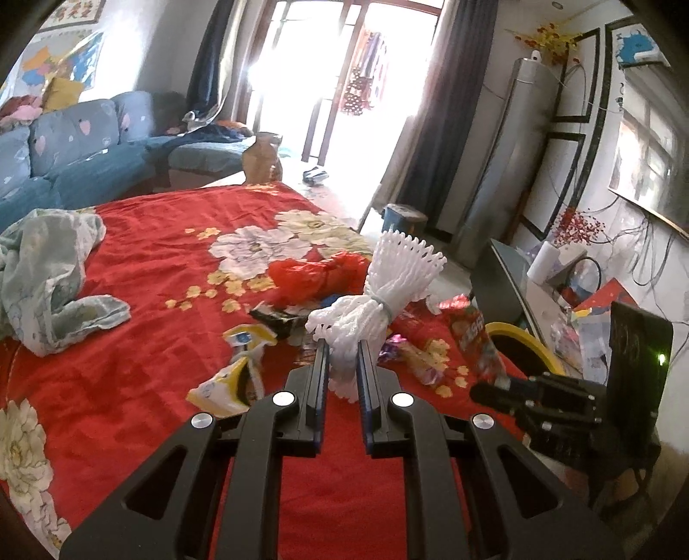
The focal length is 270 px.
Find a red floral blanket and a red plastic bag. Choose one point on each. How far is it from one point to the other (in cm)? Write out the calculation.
Red floral blanket: pixel (173, 250), depth: about 34.6 cm
Red plastic bag: pixel (340, 275), depth: about 34.2 cm
Offset across the image: about 26.1 cm
Depth offset = 34.6 - 34.2 = 0.4 cm
Distance = sqrt(offset across the image^2 + depth offset^2) = sqrt(26.1^2 + 0.4^2) = 26.1 cm
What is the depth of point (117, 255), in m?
0.29
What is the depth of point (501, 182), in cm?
152.9
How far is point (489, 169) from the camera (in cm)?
158.4
